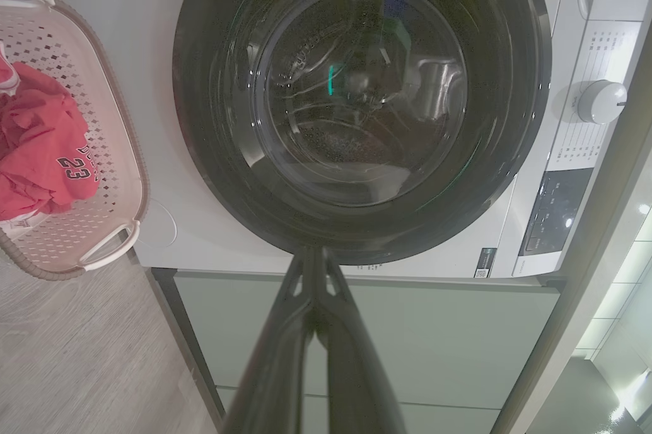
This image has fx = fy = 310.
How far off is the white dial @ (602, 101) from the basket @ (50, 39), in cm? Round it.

73 cm.

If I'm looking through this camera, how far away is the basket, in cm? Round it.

37 cm.

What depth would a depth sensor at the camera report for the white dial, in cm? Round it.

40 cm.

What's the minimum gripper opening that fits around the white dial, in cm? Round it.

6 cm.

